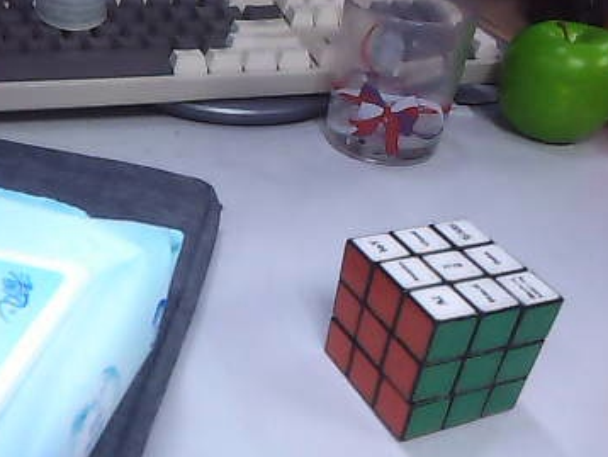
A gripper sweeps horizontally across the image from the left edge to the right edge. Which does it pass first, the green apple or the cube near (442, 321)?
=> the cube
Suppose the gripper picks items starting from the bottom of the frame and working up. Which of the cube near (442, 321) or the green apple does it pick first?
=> the cube
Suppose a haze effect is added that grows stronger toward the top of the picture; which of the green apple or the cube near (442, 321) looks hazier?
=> the green apple
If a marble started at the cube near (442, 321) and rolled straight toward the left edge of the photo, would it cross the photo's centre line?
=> yes
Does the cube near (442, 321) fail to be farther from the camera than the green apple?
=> yes
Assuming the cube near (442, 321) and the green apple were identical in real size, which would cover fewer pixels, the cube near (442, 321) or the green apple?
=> the green apple
